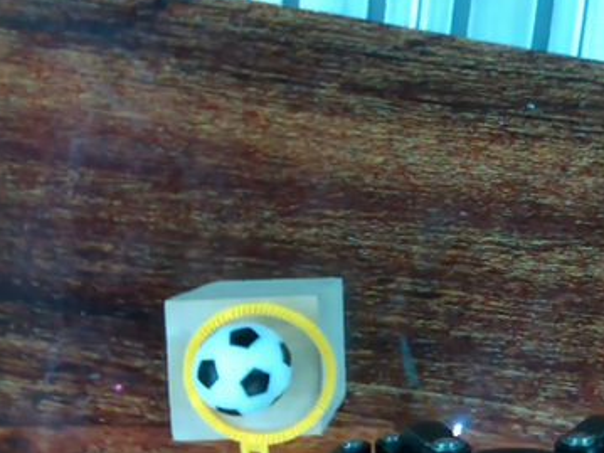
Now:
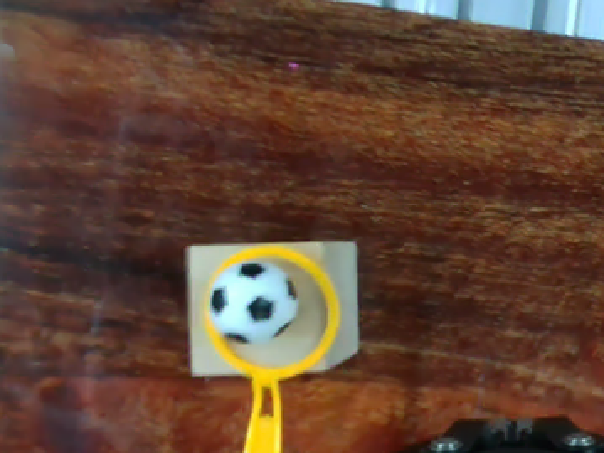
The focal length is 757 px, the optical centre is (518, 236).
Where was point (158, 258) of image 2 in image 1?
[121, 296]
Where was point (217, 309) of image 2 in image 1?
[207, 382]
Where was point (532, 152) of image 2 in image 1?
[533, 181]
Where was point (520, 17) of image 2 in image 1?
[521, 35]
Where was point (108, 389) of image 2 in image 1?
[67, 440]
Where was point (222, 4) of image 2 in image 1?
[186, 12]
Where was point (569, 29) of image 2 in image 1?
[574, 49]
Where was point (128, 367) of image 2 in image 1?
[90, 415]
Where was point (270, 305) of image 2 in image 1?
[265, 377]
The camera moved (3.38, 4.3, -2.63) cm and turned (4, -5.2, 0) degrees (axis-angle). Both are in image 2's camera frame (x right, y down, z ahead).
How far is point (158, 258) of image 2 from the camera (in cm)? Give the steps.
Same point in image 1: (121, 296)
Lens distortion: small
Without the rotation = (121, 296) rotated by (-4, 5.2, 0) degrees = (202, 346)
Shift in y = 346 - 258 = 88 px
Pixels from centre = 346 - 236 = 110 px
Depth = (focal length × move down - pixels from centre × move ahead) / shift = (757 × 4.3 - 110 × (-2.63)) / 88 = (3255.1 - (-289.3)) / 88 = 3544.4 / 88 = 40.3 cm
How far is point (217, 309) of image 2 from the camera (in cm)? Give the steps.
Same point in image 1: (207, 382)
Lens distortion: small
Without the rotation = (207, 382) rotated by (-4, 5.2, 0) degrees = (280, 432)
Shift in y = 432 - 309 = 123 px
Pixels from centre = 432 - 236 = 196 px
Depth = (focal length × move down - pixels from centre × move ahead) / shift = (757 × 4.3 - 196 × (-2.63)) / 123 = (3255.1 - (-515.48)) / 123 = 3770.58 / 123 = 30.7 cm
